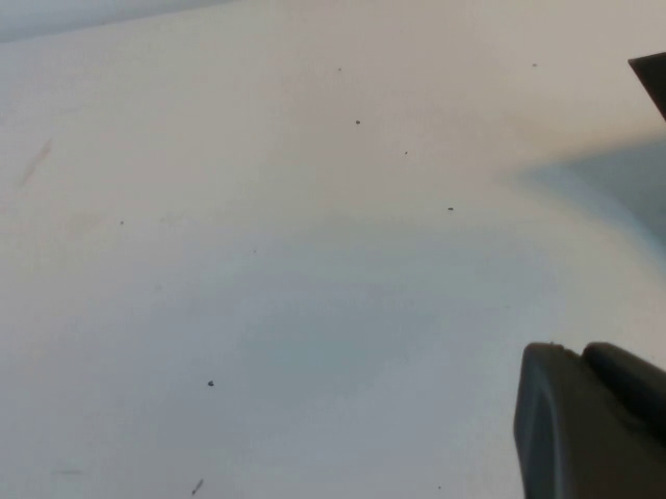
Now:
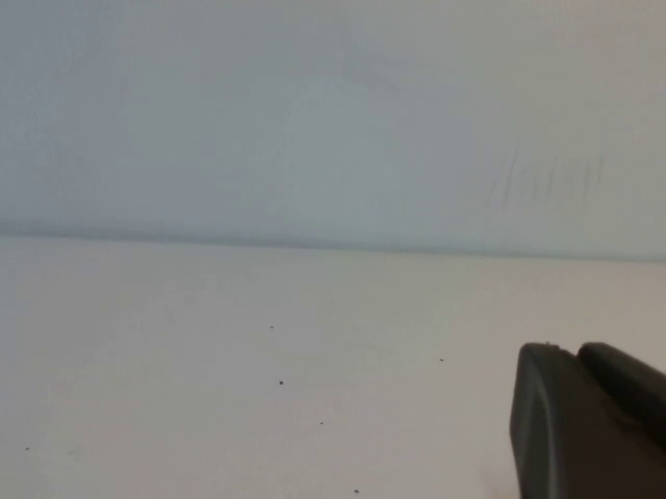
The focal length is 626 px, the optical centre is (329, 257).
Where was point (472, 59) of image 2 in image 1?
out of view
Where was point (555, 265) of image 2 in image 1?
out of view
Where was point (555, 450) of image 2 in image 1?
on the gripper
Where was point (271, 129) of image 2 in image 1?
out of view
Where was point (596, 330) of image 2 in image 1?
out of view
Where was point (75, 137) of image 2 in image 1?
out of view
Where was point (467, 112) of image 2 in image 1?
out of view
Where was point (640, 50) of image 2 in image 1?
out of view
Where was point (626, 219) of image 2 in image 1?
out of view
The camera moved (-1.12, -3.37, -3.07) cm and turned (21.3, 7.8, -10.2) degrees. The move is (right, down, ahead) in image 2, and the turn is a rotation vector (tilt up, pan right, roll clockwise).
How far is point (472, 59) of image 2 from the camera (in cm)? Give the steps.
Same point in image 1: out of view, so can't triangulate
Depth by eye ≈ 69.6 cm
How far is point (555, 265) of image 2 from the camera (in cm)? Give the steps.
Same point in image 1: out of view, so can't triangulate
Depth by eye ≈ 80.7 cm
